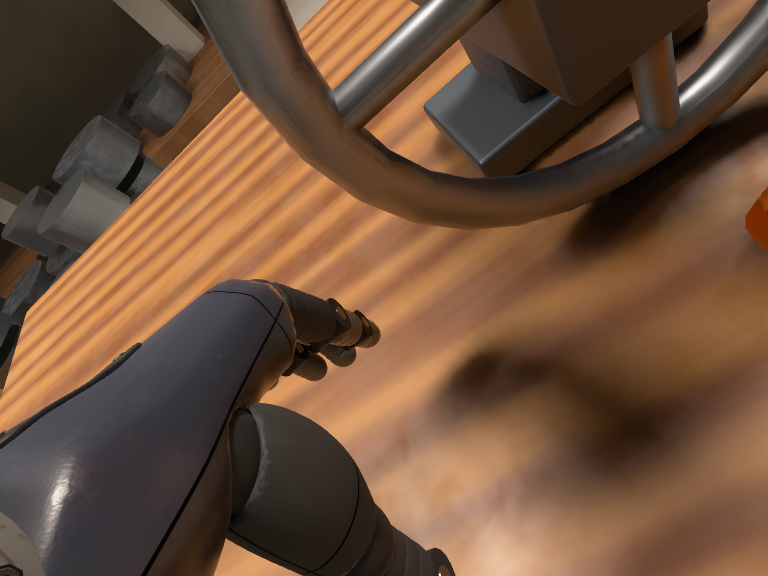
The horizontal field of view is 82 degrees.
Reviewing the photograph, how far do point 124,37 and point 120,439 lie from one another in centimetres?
656.0

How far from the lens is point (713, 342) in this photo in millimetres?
197

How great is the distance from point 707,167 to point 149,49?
6.50 meters

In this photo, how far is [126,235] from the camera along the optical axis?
2.308 ft

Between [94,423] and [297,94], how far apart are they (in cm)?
11.6

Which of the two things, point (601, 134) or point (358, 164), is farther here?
point (601, 134)

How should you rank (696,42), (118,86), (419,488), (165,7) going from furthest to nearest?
1. (118,86)
2. (165,7)
3. (696,42)
4. (419,488)

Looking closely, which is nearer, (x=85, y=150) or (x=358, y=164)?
(x=358, y=164)

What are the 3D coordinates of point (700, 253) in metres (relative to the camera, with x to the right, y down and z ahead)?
(0.155, -0.017, 0.216)

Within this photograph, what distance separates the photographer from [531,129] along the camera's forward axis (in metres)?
0.28

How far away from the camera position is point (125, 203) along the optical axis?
2157 mm

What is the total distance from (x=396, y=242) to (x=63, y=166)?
278.7 centimetres

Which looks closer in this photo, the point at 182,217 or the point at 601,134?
the point at 601,134

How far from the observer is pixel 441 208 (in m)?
0.20

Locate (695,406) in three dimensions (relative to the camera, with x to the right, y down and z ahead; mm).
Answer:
(134, 51, 191)

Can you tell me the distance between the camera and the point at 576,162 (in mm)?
229

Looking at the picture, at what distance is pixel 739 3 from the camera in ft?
0.87

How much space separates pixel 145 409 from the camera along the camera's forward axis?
77 millimetres

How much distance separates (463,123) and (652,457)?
233 mm

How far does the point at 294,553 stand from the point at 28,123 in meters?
7.13

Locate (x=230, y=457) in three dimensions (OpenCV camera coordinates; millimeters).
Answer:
(-30, 33, 86)

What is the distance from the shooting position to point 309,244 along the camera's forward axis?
1.337 feet

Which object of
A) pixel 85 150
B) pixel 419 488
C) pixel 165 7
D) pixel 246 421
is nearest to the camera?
pixel 246 421
